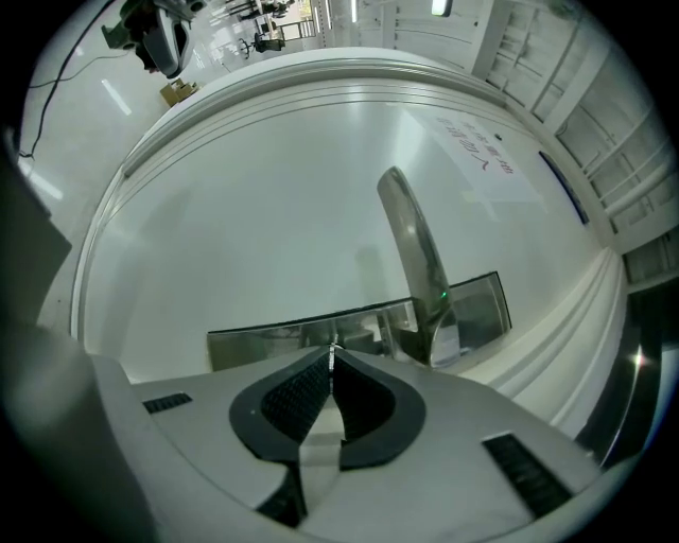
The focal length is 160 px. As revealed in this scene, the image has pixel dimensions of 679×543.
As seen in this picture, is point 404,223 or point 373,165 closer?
point 404,223

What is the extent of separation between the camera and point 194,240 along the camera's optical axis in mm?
169

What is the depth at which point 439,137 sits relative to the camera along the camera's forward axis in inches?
8.62

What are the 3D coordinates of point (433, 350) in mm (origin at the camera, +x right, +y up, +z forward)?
(53, -46, 77)

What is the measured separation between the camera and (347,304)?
14.2 cm

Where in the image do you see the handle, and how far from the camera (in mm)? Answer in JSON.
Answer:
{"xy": [416, 256], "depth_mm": 91}

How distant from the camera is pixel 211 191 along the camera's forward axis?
19.3cm

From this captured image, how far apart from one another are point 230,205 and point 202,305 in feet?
0.436

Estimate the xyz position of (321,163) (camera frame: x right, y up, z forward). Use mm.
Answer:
(-23, 146, 196)

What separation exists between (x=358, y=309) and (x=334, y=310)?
0.069 feet

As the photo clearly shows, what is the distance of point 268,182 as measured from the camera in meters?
0.190

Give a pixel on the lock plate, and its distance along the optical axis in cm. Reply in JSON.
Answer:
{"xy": [265, 338], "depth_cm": 13.2}

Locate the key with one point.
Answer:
[332,349]

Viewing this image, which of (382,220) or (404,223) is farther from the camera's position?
(382,220)

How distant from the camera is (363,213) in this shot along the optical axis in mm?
169

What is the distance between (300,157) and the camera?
203 mm

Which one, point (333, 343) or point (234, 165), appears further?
point (234, 165)

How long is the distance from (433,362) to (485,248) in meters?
0.165

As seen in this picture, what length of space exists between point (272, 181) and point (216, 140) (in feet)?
0.860

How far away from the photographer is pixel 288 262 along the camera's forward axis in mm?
156
